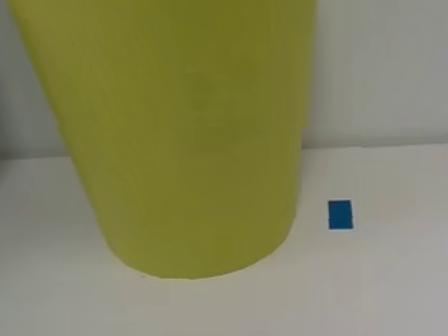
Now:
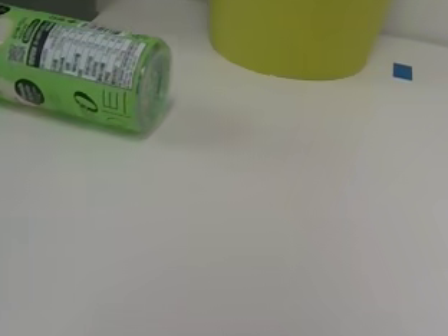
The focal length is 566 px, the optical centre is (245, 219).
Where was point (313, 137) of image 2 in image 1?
out of view
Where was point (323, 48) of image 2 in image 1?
[235, 240]
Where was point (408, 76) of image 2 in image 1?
[347, 221]
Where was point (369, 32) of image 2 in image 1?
[288, 196]
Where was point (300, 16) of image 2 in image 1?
[194, 220]
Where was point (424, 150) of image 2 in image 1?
out of view
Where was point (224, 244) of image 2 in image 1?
out of view
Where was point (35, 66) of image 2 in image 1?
out of view
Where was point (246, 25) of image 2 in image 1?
[134, 235]
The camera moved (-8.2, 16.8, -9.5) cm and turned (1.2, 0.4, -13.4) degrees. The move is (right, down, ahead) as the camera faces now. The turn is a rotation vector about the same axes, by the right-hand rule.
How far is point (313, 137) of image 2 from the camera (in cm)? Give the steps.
Match in image 1: out of view, so can't triangulate
Depth ≈ 41.9 cm
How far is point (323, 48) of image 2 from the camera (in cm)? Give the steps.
Match in image 1: (235, 240)
Lens distortion: small
Corrected for the turn = (235, 240) rotated by (-1.2, -0.4, 13.4) degrees = (225, 248)
Parallax in y = 248 - 48 = 200 px
Pixels from centre = 248 - 219 = 29 px
Depth = (focal length * move down - pixels from centre * move ahead) / parallax = (566 * 16.8 - 29 * (-9.5)) / 200 = (9508.8 - (-275.5)) / 200 = 9784.3 / 200 = 48.9 cm
